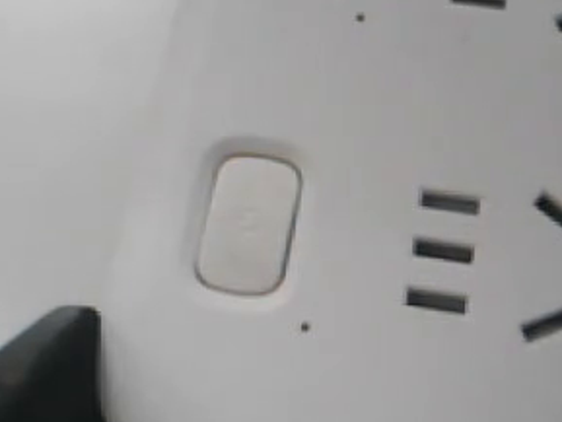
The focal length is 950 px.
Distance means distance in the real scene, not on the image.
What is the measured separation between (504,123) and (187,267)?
4.4 centimetres

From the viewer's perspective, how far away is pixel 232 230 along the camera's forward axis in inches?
4.75

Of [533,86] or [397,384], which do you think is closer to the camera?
[397,384]

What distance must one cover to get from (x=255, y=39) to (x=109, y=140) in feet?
0.14

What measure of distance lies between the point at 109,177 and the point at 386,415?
0.241 ft

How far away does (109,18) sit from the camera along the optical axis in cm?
16.5

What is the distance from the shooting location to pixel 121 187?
0.16m

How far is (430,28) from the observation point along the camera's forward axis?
125 millimetres

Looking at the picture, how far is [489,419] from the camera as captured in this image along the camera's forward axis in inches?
3.42

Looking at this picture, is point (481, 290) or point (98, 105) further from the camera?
point (98, 105)

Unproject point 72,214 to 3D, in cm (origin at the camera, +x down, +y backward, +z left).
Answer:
(0.0, -15.7, 3.3)

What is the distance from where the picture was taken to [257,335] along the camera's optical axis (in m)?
0.12

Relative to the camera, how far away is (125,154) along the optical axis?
0.16m

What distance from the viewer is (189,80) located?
5.00 inches

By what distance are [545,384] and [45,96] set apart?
0.310 feet

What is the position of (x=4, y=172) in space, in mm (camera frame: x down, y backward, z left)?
(-6, -160, 44)

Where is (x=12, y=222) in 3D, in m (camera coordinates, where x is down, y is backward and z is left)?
(0.002, -0.158, 0.042)

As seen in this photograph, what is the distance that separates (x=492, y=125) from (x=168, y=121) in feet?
0.14

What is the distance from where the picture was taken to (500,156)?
0.12m

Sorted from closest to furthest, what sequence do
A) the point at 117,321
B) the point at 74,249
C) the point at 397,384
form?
the point at 397,384
the point at 117,321
the point at 74,249

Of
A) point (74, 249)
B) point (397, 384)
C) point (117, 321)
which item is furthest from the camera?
point (74, 249)

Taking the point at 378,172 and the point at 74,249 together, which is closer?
the point at 378,172
